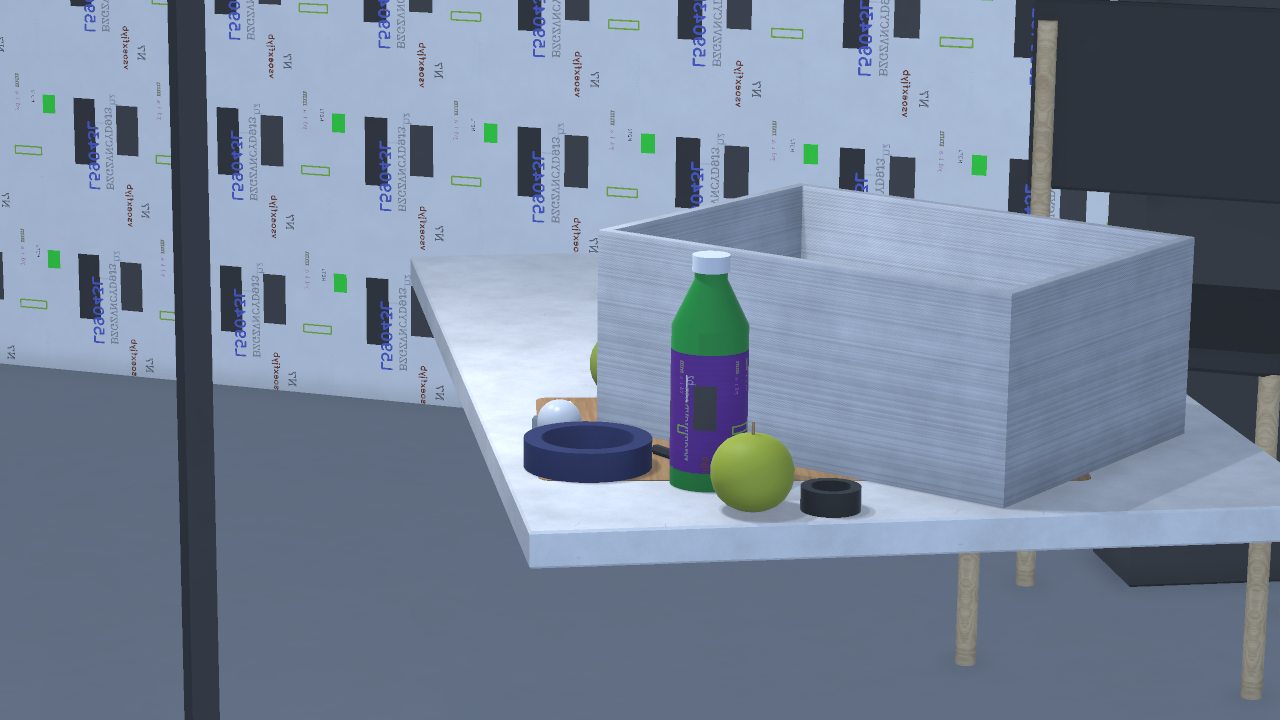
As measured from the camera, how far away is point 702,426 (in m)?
2.422

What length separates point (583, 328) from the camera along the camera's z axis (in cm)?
300.7

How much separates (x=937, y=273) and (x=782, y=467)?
444 millimetres

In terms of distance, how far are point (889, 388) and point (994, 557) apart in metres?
2.221

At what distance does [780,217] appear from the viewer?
2794 mm

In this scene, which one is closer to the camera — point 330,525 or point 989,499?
point 989,499

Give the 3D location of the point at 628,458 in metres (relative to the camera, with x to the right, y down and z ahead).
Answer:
(-0.009, 0.078, 2.465)

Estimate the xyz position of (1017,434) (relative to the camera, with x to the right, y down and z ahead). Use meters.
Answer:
(0.293, 0.058, 2.400)

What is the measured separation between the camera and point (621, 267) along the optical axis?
8.487 feet

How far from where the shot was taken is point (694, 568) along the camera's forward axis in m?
4.552

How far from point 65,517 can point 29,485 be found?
0.663ft

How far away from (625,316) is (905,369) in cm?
27.7

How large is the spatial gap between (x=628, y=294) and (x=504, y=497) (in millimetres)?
217

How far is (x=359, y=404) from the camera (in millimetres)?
5495

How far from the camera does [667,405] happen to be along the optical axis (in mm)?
2583

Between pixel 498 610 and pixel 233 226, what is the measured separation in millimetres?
1444

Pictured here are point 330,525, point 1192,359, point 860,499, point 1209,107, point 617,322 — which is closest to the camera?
point 860,499

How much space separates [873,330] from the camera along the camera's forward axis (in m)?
2.444

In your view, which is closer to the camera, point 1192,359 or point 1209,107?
point 1192,359

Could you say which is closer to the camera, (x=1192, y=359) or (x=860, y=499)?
(x=860, y=499)

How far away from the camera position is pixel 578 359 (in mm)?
2878

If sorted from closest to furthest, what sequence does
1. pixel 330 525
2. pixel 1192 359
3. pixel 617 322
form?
pixel 617 322 → pixel 1192 359 → pixel 330 525

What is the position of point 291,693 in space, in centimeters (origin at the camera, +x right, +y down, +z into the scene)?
(-45.0, 43.1, 399.7)
